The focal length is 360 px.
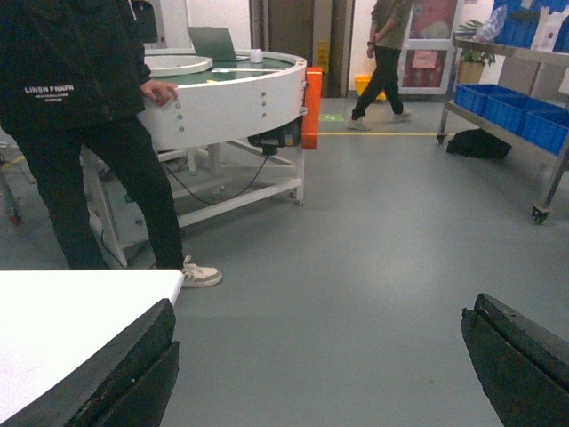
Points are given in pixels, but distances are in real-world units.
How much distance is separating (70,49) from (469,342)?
4.249ft

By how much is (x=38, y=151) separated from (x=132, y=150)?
273 mm

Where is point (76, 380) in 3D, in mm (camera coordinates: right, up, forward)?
(-42, -31, 70)

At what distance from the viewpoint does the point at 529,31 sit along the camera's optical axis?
2365mm

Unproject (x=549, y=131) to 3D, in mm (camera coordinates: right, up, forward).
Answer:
(1503, 545, 2098)

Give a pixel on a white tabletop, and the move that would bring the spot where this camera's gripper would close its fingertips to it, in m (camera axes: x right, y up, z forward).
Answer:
[71,321], offset (-0.284, -0.099, 0.348)

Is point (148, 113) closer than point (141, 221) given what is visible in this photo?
Yes

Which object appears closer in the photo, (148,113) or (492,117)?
(148,113)

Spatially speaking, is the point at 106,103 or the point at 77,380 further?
the point at 106,103

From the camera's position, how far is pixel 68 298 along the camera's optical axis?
0.483 meters

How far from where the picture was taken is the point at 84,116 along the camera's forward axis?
112.0cm

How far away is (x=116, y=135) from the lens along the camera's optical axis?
121.9 cm

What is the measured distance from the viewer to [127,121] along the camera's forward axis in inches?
48.38

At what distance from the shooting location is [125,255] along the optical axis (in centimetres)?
181.0

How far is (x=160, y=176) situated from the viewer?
1358mm

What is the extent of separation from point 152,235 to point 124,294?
3.390ft

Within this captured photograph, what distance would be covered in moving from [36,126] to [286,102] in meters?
1.041

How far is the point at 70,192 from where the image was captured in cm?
123.8
